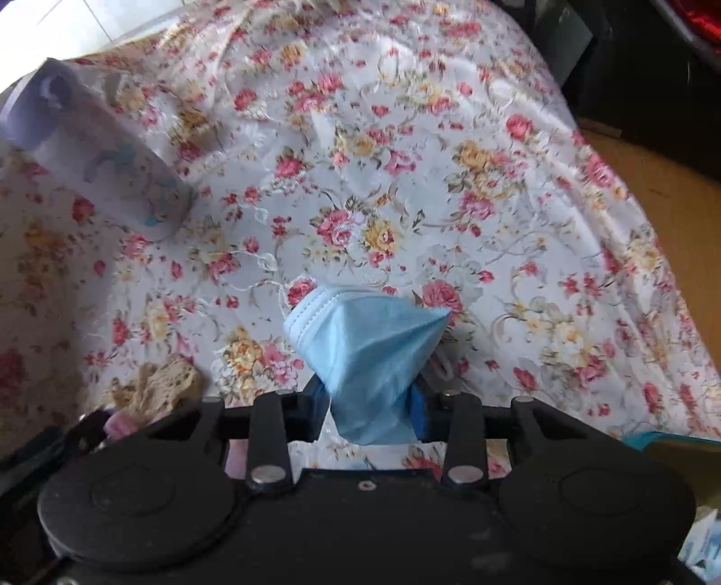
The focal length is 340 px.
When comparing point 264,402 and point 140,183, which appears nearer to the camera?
point 264,402

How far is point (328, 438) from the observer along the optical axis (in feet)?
0.606

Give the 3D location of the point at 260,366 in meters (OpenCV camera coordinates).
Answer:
(-0.069, 0.043, 0.202)

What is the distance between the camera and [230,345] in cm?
20.8

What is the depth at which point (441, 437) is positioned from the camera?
0.311 feet

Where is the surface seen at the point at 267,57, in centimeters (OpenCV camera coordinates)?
(-10.1, -24.1, 26.0)

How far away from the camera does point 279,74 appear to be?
10.43 inches

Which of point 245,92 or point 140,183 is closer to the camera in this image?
point 140,183

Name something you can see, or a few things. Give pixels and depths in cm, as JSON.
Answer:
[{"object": "light blue face mask", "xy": [365, 347], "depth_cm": 11.5}]

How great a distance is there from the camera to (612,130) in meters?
0.631

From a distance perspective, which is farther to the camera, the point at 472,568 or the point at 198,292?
the point at 198,292

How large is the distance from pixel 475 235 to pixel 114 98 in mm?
369

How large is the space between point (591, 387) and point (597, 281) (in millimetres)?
74

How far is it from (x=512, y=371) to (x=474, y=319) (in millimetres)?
39

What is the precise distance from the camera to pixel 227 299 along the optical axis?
217 mm

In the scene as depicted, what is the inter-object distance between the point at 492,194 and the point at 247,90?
0.253m

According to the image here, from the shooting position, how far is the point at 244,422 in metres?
0.084

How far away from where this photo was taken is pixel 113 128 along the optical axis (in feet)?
0.507
